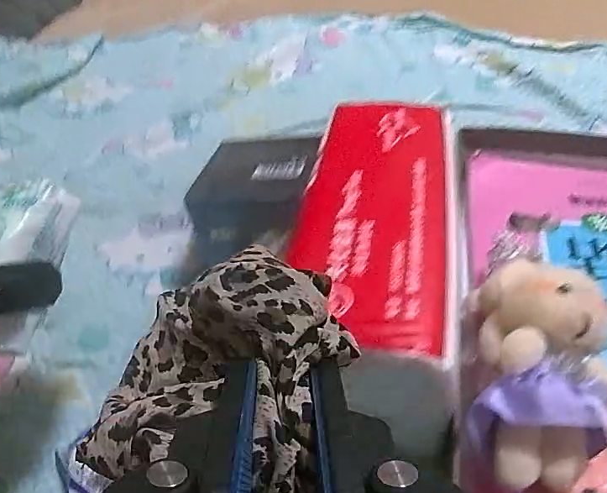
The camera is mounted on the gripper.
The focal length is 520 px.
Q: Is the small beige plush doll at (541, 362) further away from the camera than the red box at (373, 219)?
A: No.
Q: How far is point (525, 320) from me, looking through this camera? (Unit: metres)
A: 0.205 m.
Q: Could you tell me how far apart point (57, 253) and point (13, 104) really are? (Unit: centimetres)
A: 49.2 cm.
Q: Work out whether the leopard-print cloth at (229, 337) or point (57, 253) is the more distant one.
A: Point (57, 253).
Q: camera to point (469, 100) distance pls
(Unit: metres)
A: 0.461 m.
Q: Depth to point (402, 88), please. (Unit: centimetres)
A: 48.9 cm.
